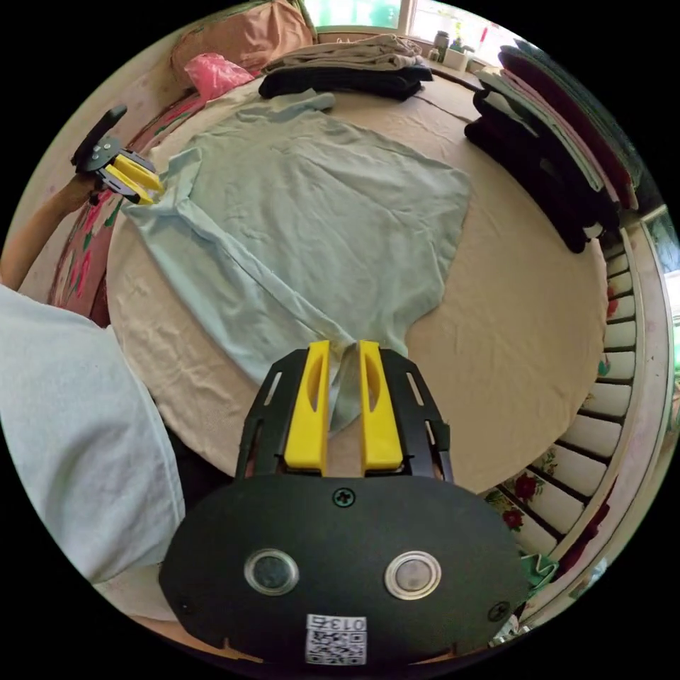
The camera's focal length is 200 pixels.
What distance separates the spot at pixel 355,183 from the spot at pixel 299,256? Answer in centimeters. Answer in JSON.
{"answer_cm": 13.0}

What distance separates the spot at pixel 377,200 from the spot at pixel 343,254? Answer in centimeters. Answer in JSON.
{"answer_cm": 9.1}

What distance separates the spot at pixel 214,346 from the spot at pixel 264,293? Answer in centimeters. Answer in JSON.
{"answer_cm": 9.0}

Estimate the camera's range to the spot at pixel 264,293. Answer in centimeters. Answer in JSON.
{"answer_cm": 20.9}

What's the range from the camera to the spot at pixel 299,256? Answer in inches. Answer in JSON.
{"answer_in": 8.3}

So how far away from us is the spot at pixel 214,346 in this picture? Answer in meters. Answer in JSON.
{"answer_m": 0.214}

